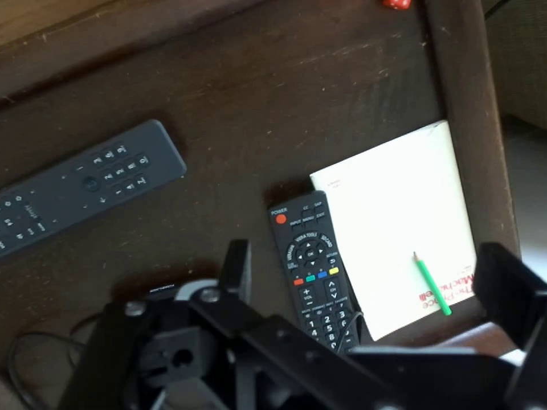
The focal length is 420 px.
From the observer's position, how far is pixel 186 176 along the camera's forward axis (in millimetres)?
347

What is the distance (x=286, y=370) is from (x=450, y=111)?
1.065 feet

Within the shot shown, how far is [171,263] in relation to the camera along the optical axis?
0.375 m

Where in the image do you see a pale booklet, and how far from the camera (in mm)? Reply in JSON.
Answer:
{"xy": [387, 216], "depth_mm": 382}

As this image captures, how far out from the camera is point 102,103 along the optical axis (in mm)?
317

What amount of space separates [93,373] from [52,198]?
26.6cm

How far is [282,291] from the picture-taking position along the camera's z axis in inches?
15.83

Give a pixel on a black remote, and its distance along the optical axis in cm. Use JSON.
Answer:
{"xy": [311, 256], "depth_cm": 36.8}

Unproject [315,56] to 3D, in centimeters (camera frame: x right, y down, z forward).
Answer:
(3.3, -11.6, 32.7)

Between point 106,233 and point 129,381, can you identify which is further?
point 106,233

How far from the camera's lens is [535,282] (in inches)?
4.90

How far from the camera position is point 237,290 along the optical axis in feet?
0.405

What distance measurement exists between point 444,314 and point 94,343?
41.0 cm

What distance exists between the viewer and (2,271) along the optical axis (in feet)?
1.155

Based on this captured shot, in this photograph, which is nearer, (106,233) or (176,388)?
(106,233)

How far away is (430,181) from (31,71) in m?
0.327

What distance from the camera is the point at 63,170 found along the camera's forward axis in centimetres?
30.9

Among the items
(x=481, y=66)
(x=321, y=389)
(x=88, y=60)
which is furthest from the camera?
(x=481, y=66)

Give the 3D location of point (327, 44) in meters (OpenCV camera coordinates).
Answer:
(0.042, -0.125, 0.325)

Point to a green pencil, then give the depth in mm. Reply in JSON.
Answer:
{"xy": [432, 284], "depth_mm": 403}
